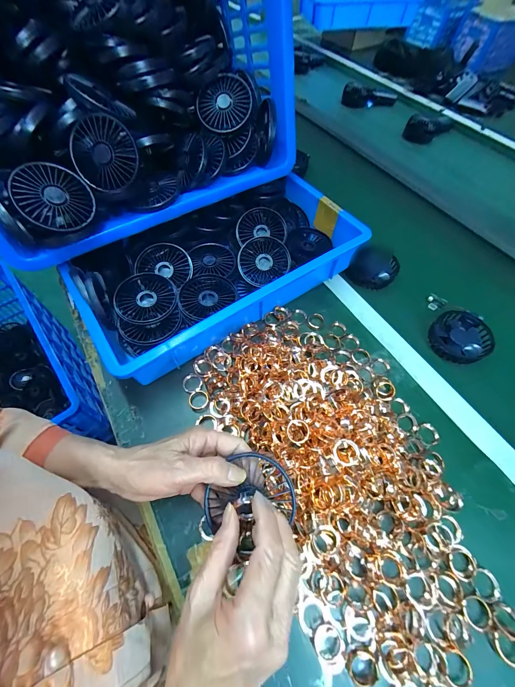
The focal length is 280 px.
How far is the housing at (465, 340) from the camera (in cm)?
45.5
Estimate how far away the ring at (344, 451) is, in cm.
31.4
